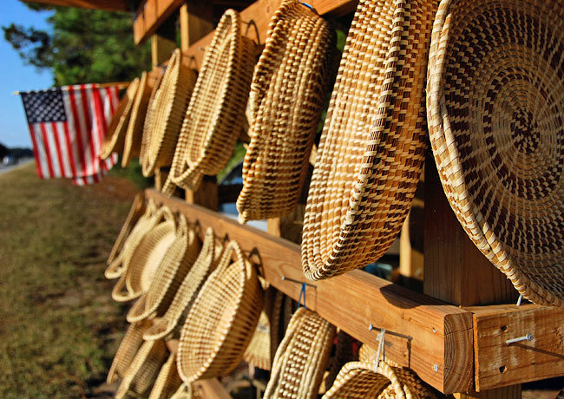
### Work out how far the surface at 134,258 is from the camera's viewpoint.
about 2.87 meters

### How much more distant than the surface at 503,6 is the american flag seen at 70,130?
about 2.19 meters

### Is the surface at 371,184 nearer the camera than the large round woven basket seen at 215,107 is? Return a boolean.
true

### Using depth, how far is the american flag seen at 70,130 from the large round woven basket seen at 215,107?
about 1.72 meters

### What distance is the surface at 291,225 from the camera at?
about 2.12 meters

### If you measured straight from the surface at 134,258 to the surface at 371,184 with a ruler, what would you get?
about 1.78 meters

